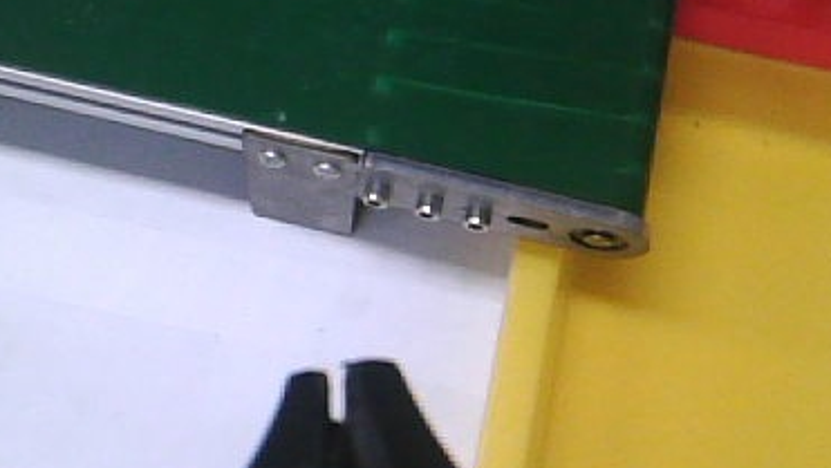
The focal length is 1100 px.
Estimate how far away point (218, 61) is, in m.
0.305
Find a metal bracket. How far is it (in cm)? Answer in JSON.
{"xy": [303, 180], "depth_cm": 31.6}
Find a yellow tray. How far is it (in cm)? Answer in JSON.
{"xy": [771, 435], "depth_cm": 33.8}
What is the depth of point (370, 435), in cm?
9.6
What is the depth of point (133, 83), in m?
0.302
